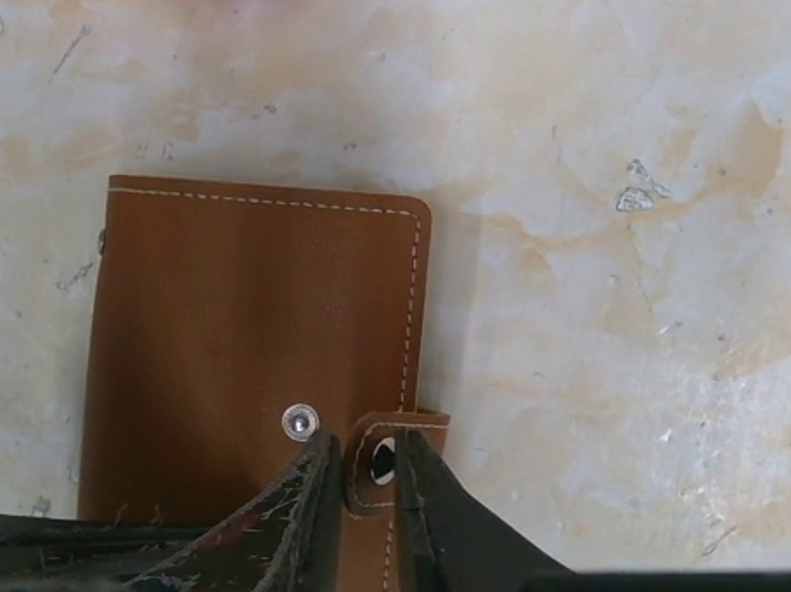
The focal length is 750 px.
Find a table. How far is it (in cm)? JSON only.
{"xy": [781, 267], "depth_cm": 16.9}
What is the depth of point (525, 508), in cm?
18.0
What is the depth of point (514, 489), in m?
0.180
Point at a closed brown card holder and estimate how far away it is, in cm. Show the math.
Position in the image: (244, 317)
Opposite edges: (85, 393), (447, 425)
Apparent size = √((447 − 85)² + (425 − 393)²) = 363 px
Real size ≈ 8.7 cm
Depth = focal length × real size / apparent size = 750 × 8.7 / 363 = 18.0 cm
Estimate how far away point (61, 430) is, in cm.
19.7
